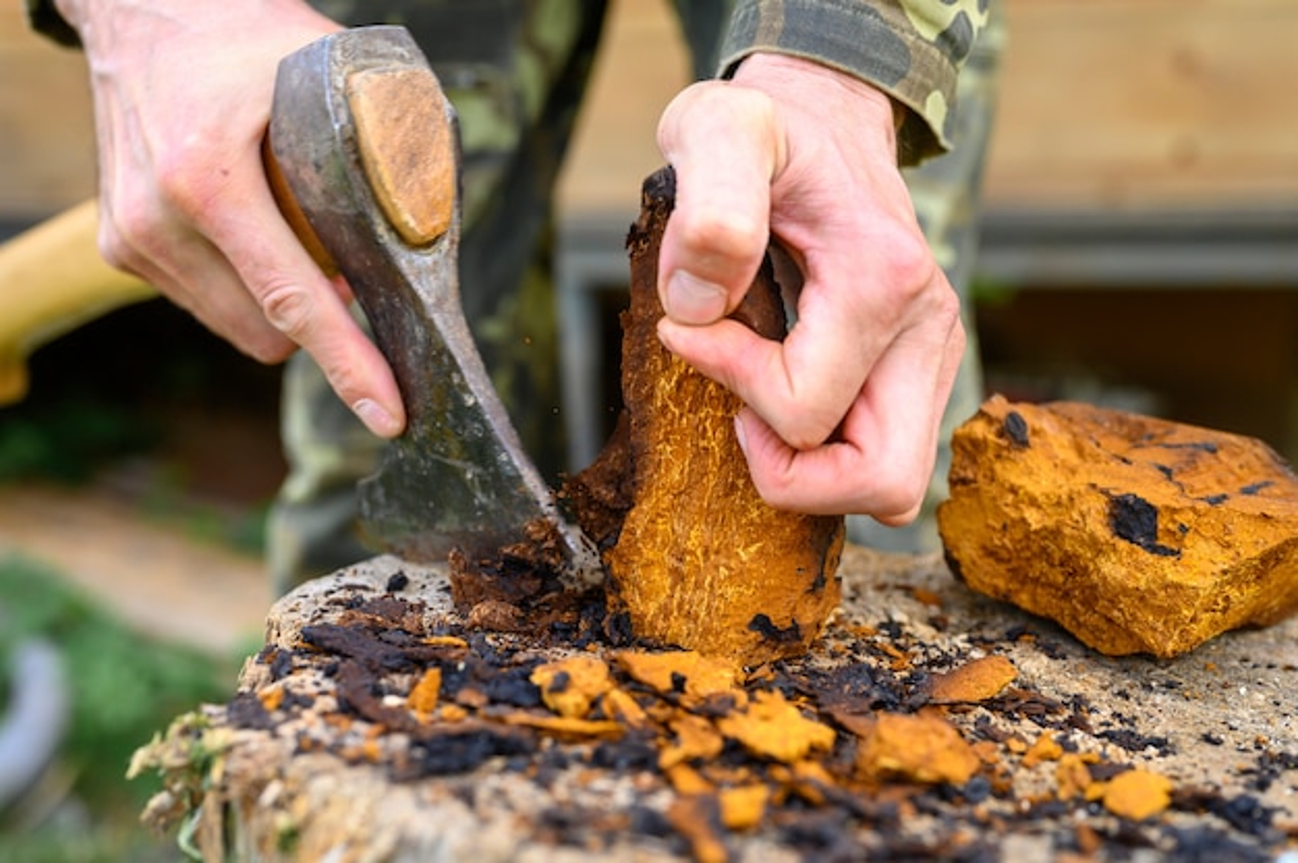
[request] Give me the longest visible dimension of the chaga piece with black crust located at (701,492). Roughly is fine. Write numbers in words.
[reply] one hundred thirty-nine millimetres
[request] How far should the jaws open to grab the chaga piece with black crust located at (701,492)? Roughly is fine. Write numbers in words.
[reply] seventy-three millimetres
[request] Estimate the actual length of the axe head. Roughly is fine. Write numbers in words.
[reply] one hundred fifty-nine millimetres
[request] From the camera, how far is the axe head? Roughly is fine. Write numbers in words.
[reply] five hundred ninety-eight millimetres
